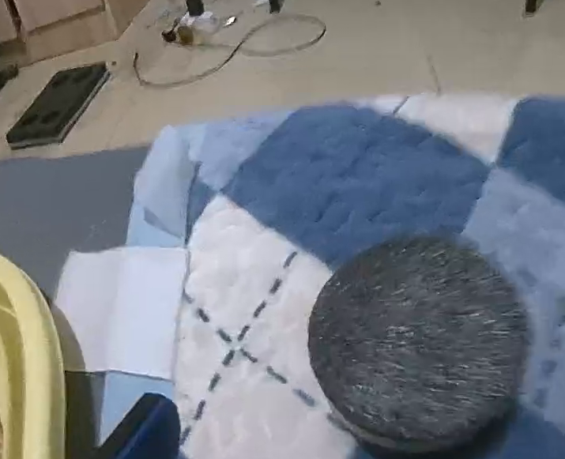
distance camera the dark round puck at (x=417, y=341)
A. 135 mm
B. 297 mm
A
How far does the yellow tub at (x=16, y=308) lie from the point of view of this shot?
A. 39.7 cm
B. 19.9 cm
B
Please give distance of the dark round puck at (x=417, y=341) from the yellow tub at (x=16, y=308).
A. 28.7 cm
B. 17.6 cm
B
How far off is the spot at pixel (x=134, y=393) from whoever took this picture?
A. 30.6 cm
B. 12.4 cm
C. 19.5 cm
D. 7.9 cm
C
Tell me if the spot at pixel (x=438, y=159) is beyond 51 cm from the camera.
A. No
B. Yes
A
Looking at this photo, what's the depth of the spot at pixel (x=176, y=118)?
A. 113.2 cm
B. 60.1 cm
A
